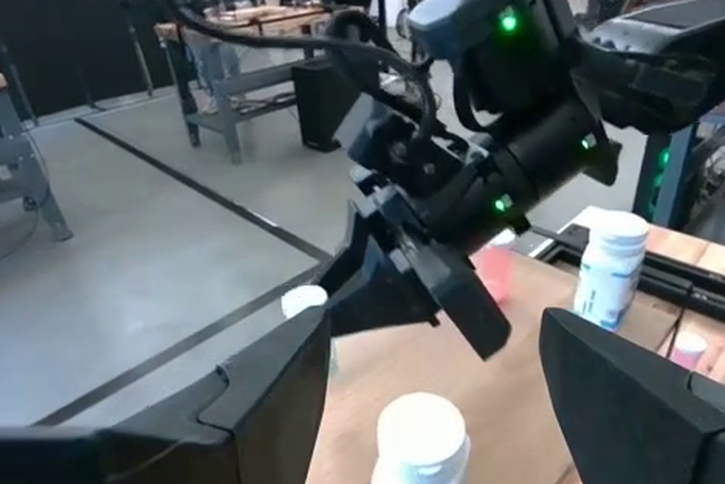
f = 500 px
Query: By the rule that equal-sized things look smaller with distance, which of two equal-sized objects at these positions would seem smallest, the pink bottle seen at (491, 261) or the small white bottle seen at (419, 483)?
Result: The pink bottle.
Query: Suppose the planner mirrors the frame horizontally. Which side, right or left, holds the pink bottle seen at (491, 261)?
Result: Left.
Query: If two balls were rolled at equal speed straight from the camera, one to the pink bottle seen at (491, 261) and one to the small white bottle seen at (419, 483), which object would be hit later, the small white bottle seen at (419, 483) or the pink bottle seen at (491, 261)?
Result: The pink bottle.
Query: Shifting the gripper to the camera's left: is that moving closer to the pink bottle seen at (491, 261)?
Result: No.
